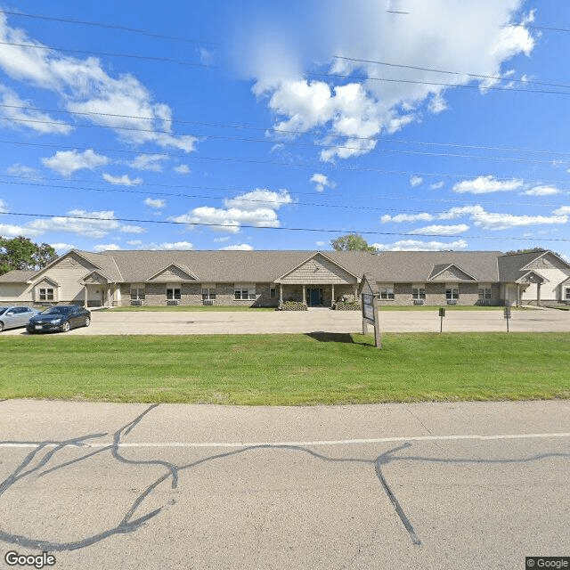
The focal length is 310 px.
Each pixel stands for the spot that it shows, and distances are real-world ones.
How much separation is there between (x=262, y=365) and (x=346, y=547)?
7.79 meters

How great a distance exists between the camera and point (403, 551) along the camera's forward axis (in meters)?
2.80

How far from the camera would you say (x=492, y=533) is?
3018mm

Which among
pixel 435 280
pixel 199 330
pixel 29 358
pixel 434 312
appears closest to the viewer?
pixel 29 358

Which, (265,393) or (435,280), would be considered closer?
(265,393)

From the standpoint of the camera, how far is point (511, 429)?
209 inches

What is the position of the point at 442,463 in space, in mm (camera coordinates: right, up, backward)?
(2116, -2404, -4238)

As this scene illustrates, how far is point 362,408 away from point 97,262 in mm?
35998

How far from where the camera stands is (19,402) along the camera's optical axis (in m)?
6.49

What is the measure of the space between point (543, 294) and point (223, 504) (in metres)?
45.0

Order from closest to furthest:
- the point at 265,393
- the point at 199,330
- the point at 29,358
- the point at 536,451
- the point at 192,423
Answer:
the point at 536,451
the point at 192,423
the point at 265,393
the point at 29,358
the point at 199,330

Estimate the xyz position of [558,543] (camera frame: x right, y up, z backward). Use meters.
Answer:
(2.50, -2.36, -2.88)

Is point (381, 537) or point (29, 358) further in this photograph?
point (29, 358)

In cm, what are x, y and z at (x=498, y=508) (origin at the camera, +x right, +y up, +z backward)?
(227, -238, -336)

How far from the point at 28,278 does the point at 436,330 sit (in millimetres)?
40750

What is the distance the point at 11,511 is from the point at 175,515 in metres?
1.71

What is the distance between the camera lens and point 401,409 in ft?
20.5

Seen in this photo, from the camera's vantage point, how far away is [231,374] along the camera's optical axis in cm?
938

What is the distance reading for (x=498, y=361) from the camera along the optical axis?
37.8 ft

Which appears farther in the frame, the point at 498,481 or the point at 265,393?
the point at 265,393

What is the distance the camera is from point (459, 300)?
3594 cm

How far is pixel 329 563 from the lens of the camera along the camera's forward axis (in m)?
2.69

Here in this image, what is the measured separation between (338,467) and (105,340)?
1429 cm
